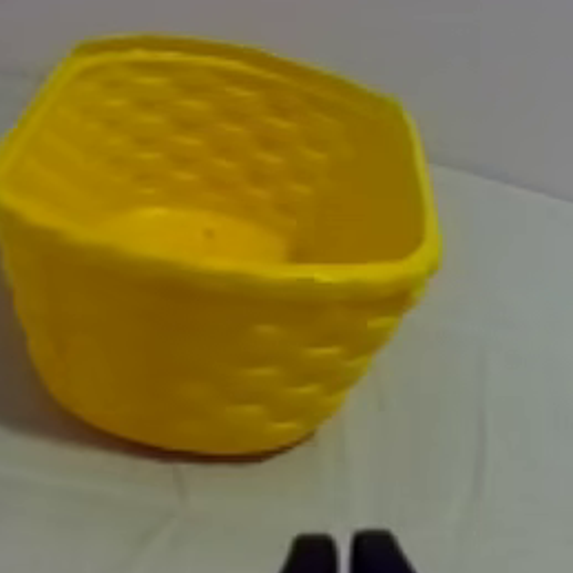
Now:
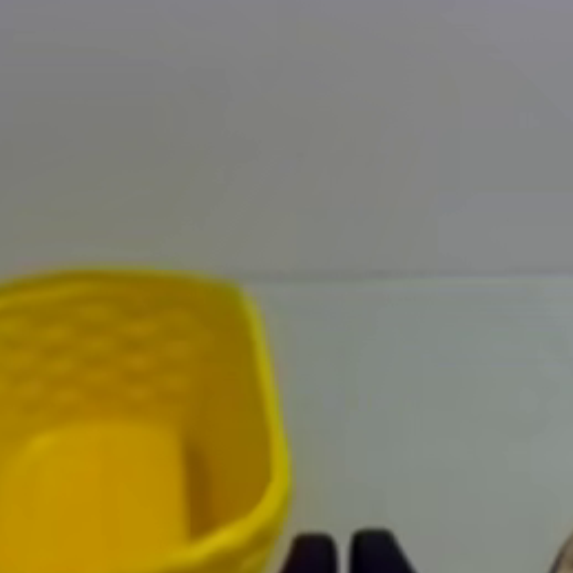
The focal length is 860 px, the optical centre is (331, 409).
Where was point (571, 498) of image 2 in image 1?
out of view
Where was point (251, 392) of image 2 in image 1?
[400, 185]
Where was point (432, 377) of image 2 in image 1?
[547, 276]
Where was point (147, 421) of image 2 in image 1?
[259, 223]
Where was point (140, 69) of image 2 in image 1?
out of view
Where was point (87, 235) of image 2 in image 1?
hidden
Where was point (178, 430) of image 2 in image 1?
[290, 239]
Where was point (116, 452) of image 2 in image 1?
[221, 242]
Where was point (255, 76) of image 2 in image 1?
out of view
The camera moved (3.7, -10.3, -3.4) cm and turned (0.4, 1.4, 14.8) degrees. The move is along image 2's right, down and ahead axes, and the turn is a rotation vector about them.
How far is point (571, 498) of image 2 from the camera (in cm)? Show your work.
Same point in image 1: out of view, so can't triangulate
Estimated depth ≈ 55.3 cm
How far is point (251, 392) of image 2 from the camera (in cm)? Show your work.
Same point in image 1: (400, 185)
Lens distortion: too large to triangulate
Estimated depth ≈ 45.0 cm
